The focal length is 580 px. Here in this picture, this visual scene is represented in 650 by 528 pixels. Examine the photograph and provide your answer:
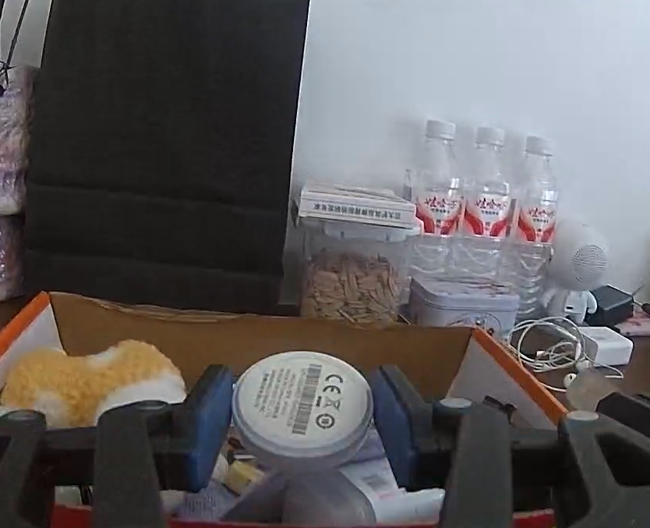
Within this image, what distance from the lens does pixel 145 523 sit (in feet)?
0.21

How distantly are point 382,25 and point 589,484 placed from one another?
2.036 feet

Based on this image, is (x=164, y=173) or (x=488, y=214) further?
(x=488, y=214)

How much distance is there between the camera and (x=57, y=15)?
1.556 ft

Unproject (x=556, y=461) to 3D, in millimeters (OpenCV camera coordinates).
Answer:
(41, 35, 93)

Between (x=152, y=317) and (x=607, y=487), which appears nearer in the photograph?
(x=607, y=487)

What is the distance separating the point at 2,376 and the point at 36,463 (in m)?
0.26

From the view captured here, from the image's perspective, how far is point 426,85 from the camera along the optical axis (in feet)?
2.10

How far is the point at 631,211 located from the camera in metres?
0.71

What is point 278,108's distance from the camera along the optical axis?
51.0 centimetres

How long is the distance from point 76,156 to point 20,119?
0.07 m

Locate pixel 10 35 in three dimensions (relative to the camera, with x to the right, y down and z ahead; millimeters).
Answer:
(-345, -249, 537)

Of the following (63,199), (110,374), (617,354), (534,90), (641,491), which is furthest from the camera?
(534,90)

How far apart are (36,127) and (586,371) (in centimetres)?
59.2

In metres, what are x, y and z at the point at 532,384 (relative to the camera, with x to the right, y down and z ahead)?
(0.131, 0.077, 0.347)

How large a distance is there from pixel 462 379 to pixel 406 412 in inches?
13.64

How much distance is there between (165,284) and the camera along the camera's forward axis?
0.54 meters

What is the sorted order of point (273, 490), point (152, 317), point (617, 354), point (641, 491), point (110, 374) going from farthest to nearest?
1. point (617, 354)
2. point (152, 317)
3. point (110, 374)
4. point (273, 490)
5. point (641, 491)

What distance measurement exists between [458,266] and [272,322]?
29.2 centimetres

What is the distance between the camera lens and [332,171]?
0.65 meters

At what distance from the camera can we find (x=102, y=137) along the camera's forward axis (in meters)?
0.51

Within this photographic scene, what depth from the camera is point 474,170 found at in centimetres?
64.0

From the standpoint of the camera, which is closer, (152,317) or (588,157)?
(152,317)
